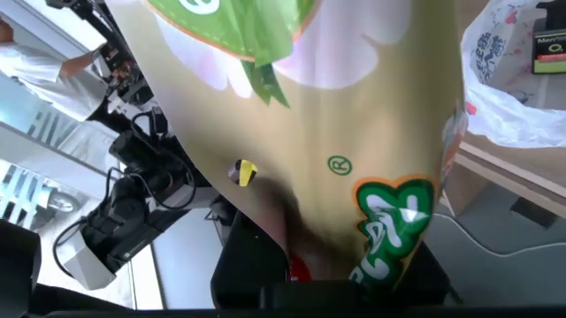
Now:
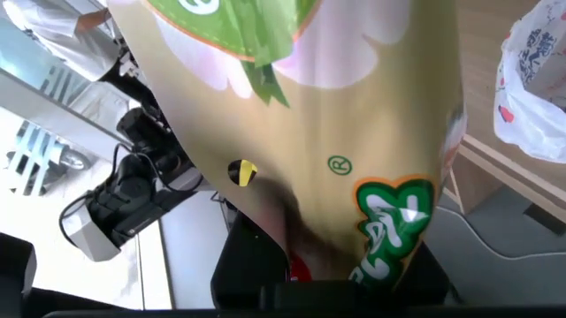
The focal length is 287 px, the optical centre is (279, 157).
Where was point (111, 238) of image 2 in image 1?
[106, 263]
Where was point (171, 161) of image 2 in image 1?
[163, 180]
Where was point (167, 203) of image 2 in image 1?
[161, 223]
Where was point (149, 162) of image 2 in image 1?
[142, 181]
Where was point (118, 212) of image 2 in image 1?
[112, 236]
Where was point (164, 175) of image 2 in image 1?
[157, 194]
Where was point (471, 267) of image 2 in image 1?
[469, 268]
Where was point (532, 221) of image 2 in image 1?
[520, 216]
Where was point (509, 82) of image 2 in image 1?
[467, 78]
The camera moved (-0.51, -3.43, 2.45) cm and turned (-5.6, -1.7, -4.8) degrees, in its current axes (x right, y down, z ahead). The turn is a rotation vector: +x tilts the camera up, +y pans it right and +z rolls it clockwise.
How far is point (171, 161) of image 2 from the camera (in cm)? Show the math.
Same point in image 1: (163, 180)
Lens distortion: small
With the camera's turn undone = (163, 180) rotated by (5.6, 1.7, 4.8) degrees = (173, 143)
Shift in y = 143 - 161 = -18 px
Pixels from centre = 143 - 157 = -14 px
Depth = (focal length * move down - pixels from centre * move ahead) / shift = (287 * (-3.43) - (-14) * 2.45) / (-18) = (-984.41 - (-34.3)) / (-18) = -950.11 / (-18) = 52.8 cm
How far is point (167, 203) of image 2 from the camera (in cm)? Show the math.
Same point in image 1: (161, 223)
Lens distortion: small
With the camera's turn undone = (161, 223) rotated by (5.6, 1.7, 4.8) degrees = (169, 184)
Shift in y = 184 - 203 = -19 px
Pixels from centre = 184 - 157 = 27 px
Depth = (focal length * move down - pixels from centre * move ahead) / shift = (287 * (-3.43) - 27 * 2.45) / (-19) = (-984.41 - 66.15) / (-19) = -1050.56 / (-19) = 55.3 cm
